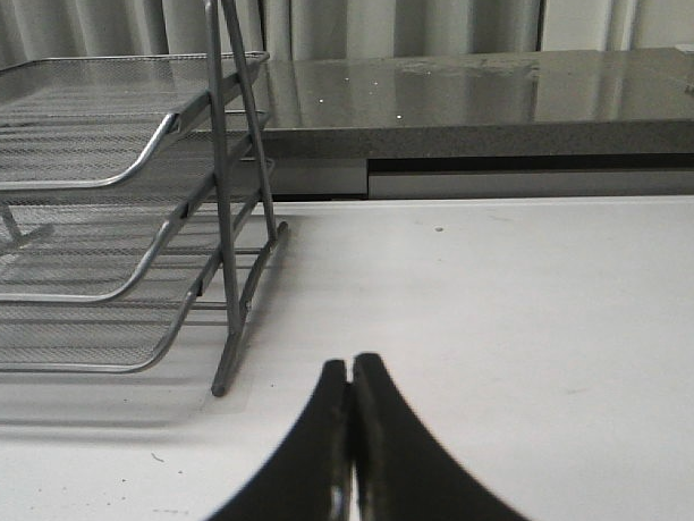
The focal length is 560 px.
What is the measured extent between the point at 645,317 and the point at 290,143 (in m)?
0.418

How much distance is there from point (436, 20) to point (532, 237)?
2.674 ft

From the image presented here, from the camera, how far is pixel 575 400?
37.9cm

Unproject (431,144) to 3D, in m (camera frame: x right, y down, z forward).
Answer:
(0.100, -0.137, 0.658)

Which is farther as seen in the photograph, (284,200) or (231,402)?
(284,200)

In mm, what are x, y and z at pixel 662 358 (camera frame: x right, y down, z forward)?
(231, 71, 414)

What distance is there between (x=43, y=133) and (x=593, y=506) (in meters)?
0.452

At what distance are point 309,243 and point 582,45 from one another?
92.9 centimetres

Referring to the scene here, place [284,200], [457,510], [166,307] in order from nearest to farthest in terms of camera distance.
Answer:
[457,510] < [166,307] < [284,200]

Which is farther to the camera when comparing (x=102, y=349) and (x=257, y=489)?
(x=102, y=349)

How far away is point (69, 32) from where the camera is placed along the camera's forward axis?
1.232 meters

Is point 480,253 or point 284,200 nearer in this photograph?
point 480,253

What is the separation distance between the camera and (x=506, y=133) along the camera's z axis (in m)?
0.645

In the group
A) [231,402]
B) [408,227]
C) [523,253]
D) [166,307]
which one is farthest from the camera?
[408,227]

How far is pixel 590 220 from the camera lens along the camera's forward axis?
0.623 meters

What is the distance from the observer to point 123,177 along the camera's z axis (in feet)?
1.032

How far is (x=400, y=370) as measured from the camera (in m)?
0.412

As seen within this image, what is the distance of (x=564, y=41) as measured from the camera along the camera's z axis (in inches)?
47.38

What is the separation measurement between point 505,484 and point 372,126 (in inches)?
17.54

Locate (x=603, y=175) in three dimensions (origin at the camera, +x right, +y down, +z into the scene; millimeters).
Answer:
(307, -102, 670)

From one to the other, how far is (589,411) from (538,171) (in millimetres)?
374

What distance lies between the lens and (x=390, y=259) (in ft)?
1.849

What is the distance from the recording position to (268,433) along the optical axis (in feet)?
1.191
